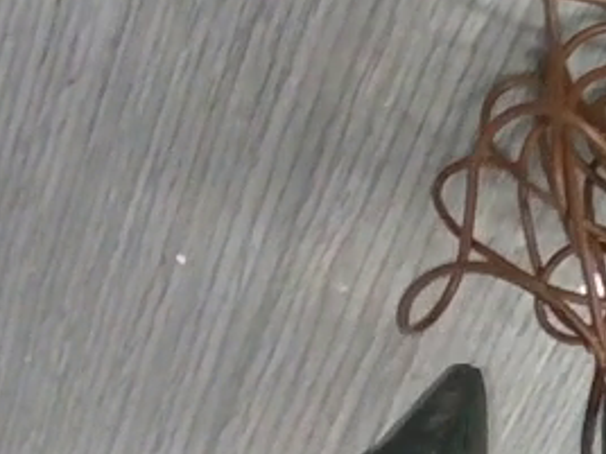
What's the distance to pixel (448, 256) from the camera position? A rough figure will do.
About 8 in.

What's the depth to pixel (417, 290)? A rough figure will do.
About 8 in.

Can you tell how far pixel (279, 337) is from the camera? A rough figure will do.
About 8 in.

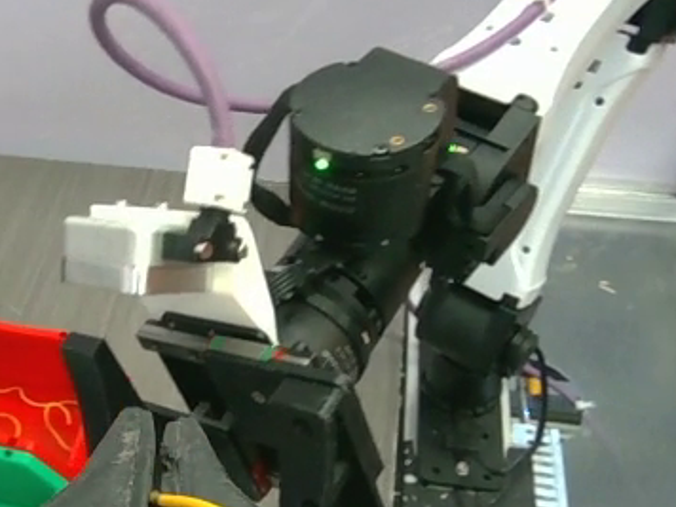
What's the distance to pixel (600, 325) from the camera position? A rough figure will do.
About 33 in.

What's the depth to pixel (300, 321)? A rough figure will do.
About 13 in.

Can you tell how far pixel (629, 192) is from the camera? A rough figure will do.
About 38 in.

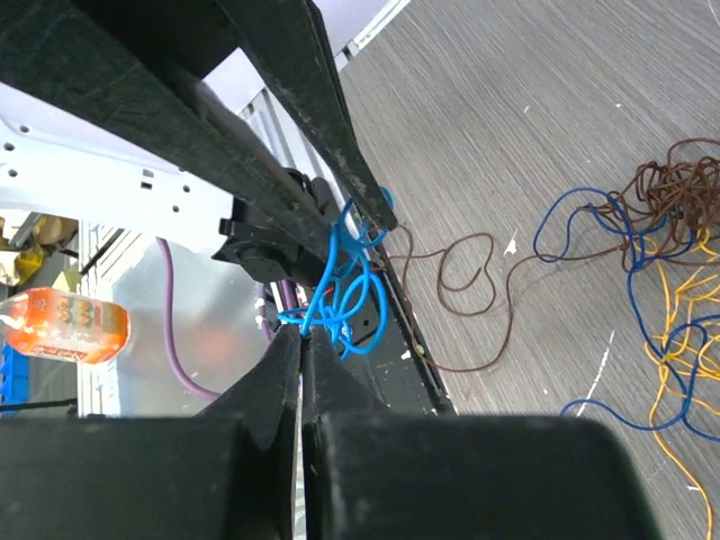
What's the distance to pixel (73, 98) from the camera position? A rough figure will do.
About 4 in.

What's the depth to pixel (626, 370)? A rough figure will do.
About 13 in.

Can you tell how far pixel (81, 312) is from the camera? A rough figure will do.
About 26 in.

